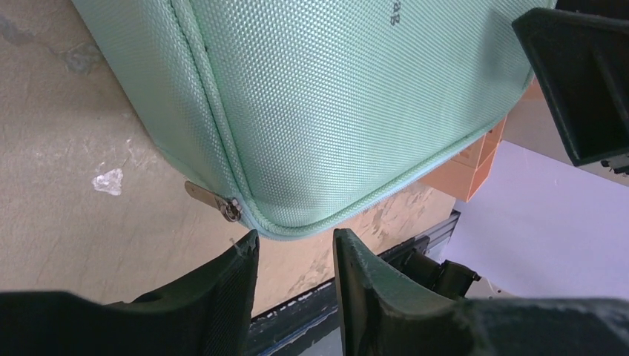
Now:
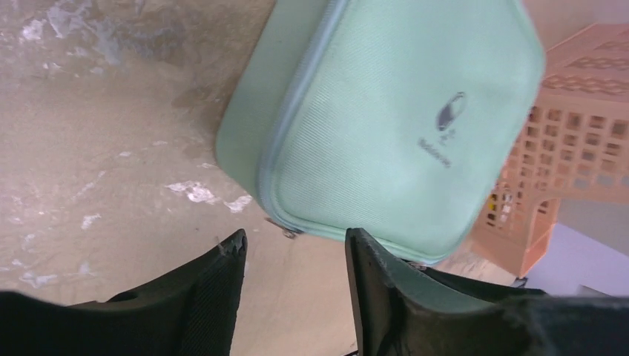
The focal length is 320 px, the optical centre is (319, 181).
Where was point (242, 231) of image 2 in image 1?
on the gripper
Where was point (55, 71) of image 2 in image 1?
out of view
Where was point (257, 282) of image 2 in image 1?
[143, 206]
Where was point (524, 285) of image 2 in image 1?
[457, 219]
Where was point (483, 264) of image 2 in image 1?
[427, 193]
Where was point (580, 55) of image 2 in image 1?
out of view
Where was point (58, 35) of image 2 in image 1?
out of view
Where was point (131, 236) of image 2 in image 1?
out of view
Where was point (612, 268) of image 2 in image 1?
[536, 194]
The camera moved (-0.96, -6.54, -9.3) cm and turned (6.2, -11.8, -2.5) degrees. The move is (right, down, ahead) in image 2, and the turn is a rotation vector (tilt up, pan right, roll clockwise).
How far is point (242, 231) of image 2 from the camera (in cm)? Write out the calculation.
Match in image 1: it moves with the camera, so can't triangulate
Depth by eye ≈ 14.9 cm
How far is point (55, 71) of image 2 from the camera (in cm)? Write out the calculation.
Match in image 1: out of view, so can't triangulate
Depth by eye ≈ 17.7 cm
